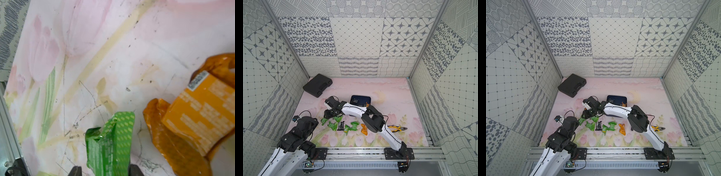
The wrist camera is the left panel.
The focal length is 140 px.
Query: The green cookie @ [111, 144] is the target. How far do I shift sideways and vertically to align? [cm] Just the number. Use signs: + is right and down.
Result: (+0.6, -0.4)
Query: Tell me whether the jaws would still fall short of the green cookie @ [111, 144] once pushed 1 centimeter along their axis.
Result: Yes
